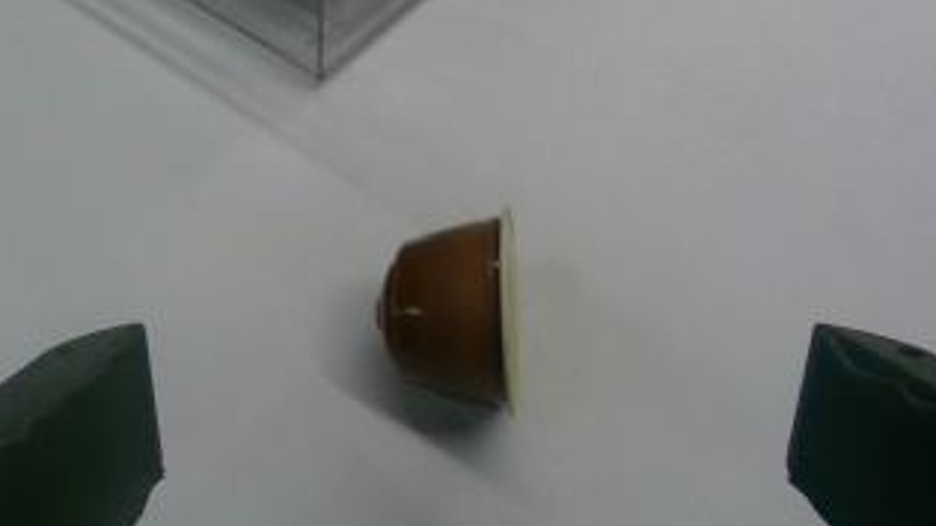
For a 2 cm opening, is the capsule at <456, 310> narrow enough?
No.
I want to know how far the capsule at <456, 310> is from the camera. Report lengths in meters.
I'd say 0.149 m.
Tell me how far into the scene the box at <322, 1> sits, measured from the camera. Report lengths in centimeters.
Close to 21.0 cm.
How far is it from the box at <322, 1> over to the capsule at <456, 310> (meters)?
Somewhere around 0.124 m.
